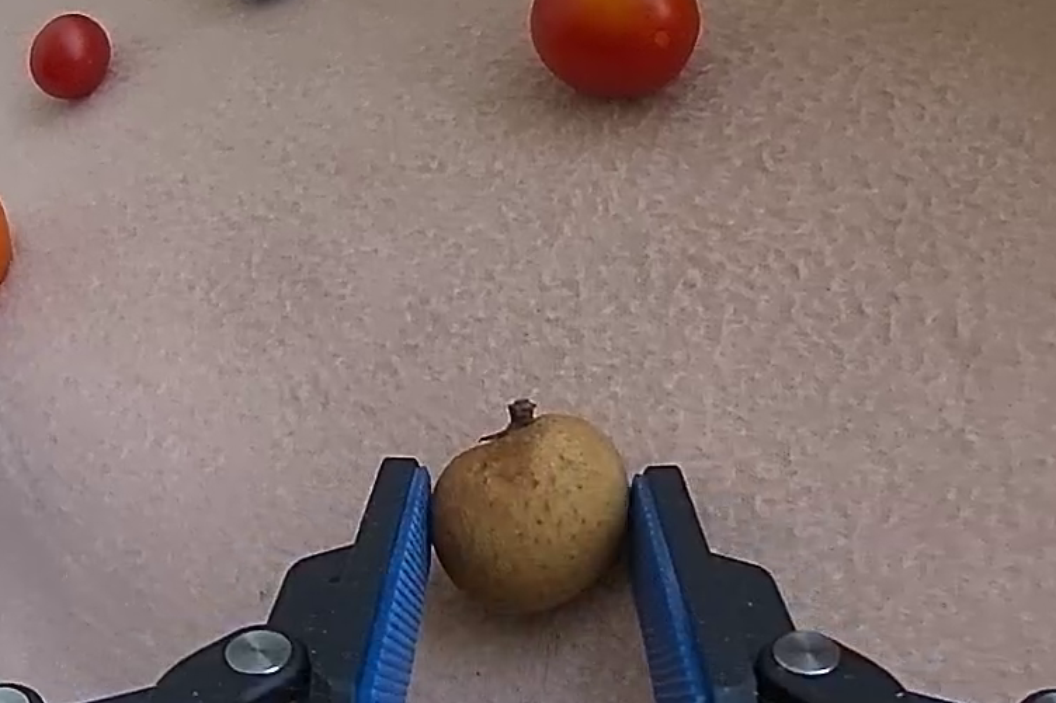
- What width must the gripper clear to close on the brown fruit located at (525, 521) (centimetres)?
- About 2.9 cm.
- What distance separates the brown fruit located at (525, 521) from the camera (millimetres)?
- Somewhere near 110 mm.
